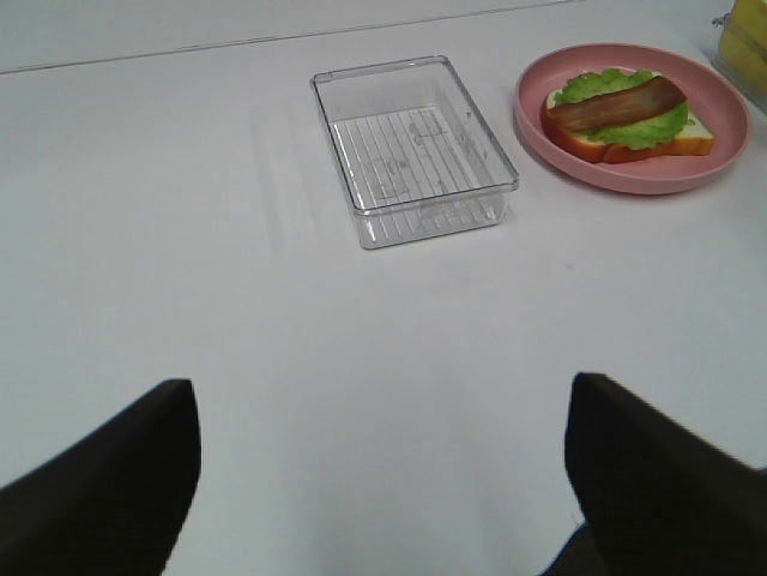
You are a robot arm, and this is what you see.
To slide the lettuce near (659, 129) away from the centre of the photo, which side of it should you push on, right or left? left
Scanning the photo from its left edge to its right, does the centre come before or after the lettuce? before
